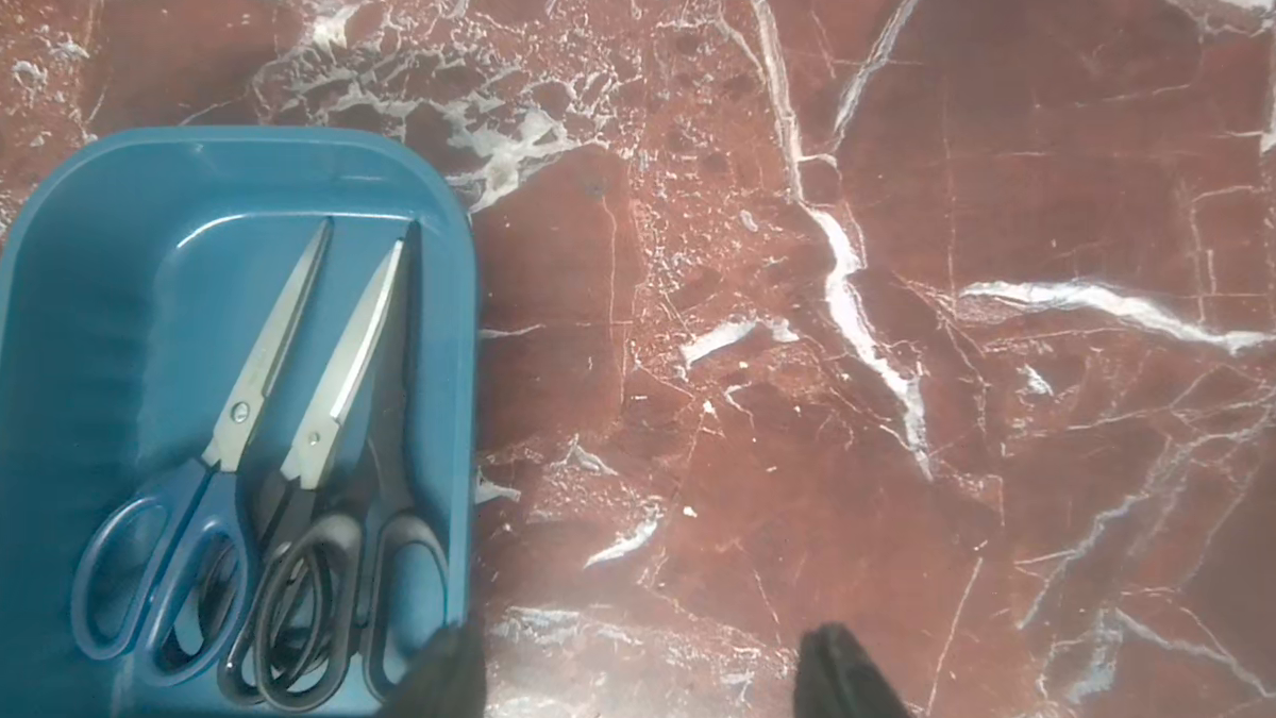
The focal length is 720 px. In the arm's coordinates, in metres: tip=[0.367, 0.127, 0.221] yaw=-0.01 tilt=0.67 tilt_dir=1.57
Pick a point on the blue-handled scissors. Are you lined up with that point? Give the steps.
Blue-handled scissors: at (167, 566)
Where the gripper would land if it went straight down: (642, 497)
Gap right in the picture ≈ -0.174 m
Gap up in the picture ≈ -0.023 m
Picture right, in the arm's axes = (cos(yaw), sin(yaw)) = (cos(-0.01), sin(-0.01)) = (1.000, -0.010)
Picture up, in the arm's axes = (-sin(yaw), cos(yaw)) = (0.010, 1.000)
Move = gap right * picture right + gap up * picture up = -0.174 * (1.000, -0.010) + (-0.023) * (0.010, 1.000) = (-0.174, -0.021) m
Target = tip + move = (0.367, 0.127) + (-0.174, -0.021) = (0.193, 0.106) m
Distance to move = sqrt((-0.174)^2 + (-0.021)^2) = 0.175 m
Lined up (within 0.02 m)? 0.175 >= 0.02, so no
